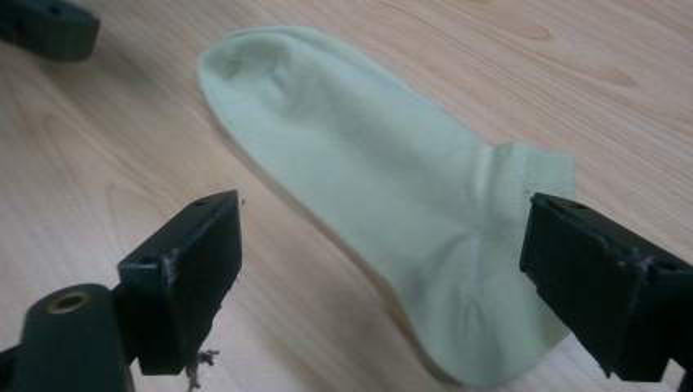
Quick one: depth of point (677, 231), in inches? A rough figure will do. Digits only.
6
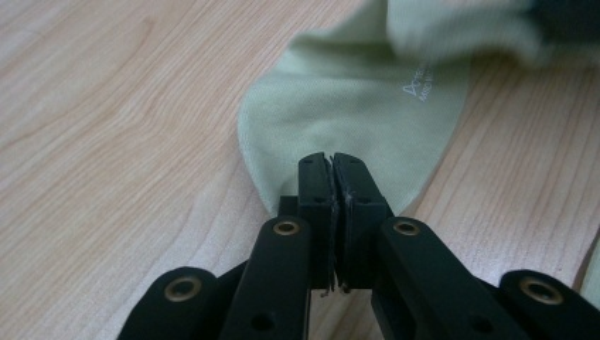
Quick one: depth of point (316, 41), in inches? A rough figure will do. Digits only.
5
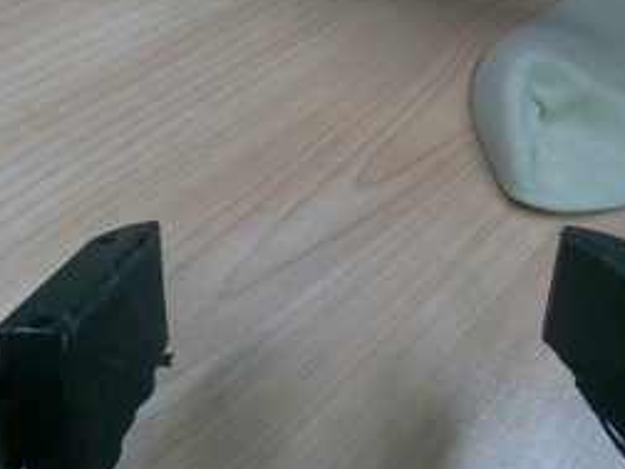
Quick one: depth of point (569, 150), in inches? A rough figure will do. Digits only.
7
